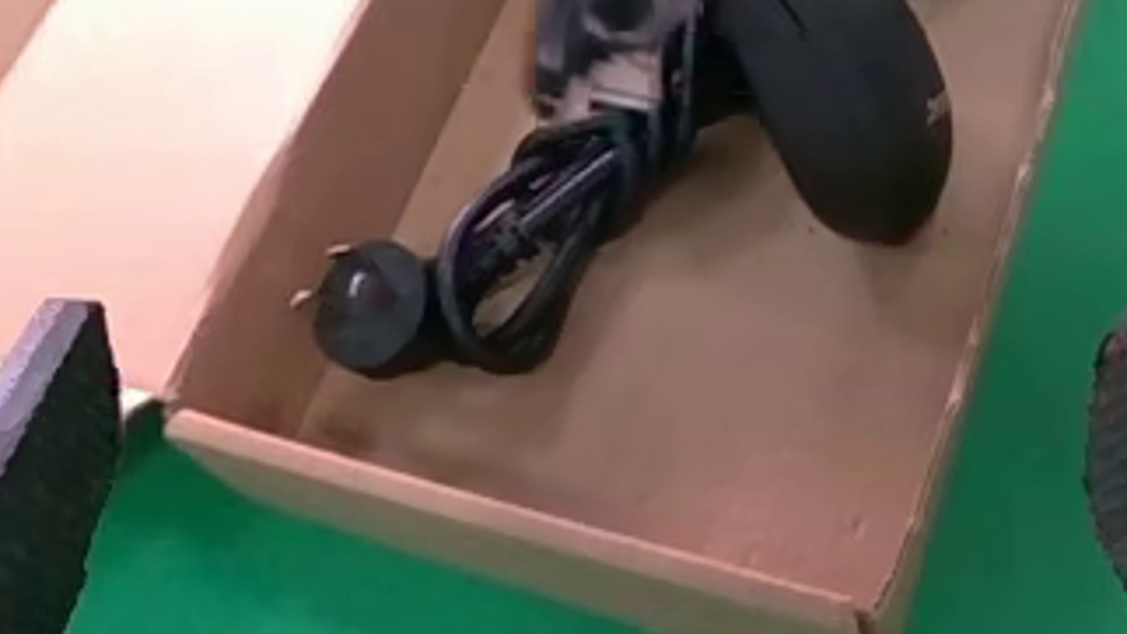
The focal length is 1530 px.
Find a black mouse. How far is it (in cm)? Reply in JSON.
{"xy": [827, 47], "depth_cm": 35.0}
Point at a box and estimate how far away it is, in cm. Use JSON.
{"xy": [530, 523], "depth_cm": 34.0}
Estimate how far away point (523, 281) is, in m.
0.406
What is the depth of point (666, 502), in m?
0.379
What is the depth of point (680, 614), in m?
0.342
